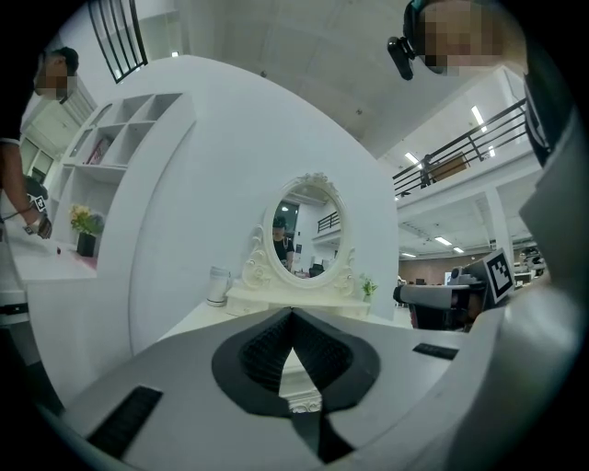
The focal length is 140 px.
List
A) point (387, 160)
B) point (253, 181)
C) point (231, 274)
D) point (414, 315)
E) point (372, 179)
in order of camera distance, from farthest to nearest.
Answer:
point (387, 160) → point (372, 179) → point (253, 181) → point (231, 274) → point (414, 315)

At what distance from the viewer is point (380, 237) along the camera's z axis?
104.0 cm

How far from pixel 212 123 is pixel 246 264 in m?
1.06

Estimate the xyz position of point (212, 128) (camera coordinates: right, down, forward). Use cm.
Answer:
(-60.1, -77.8, 77.5)

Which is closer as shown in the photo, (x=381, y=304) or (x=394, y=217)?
(x=381, y=304)

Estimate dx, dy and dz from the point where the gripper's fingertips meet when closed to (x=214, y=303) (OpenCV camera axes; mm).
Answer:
(-362, 251, 422)

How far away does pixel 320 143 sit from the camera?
3.385ft

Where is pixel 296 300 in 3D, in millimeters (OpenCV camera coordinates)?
(10, 311, 622)

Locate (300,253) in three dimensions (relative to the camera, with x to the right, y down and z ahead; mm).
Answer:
(34, 108, 796)

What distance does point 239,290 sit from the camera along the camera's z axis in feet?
1.99

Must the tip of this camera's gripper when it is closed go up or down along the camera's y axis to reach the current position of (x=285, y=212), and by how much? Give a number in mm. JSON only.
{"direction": "up", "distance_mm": 183}

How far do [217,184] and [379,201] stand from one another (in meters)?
1.28

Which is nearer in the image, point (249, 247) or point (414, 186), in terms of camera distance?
point (249, 247)

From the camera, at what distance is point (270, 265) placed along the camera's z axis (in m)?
0.69

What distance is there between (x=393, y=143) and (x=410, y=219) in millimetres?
2537

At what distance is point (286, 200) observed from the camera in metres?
0.82

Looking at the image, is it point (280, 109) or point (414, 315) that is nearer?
point (414, 315)

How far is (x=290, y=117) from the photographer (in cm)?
100.3

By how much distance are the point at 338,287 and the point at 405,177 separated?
4426 millimetres

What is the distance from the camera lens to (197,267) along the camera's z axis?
628 millimetres

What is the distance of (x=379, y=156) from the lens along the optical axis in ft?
13.29

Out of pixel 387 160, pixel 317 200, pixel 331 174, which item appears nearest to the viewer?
pixel 317 200

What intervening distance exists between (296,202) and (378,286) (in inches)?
34.78

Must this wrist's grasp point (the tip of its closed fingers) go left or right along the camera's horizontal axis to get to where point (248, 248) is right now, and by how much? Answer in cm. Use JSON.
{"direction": "left", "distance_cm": 25.6}

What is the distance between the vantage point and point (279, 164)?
2.876 ft

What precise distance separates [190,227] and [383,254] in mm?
1357

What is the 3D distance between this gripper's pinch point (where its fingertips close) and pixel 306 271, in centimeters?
69.5
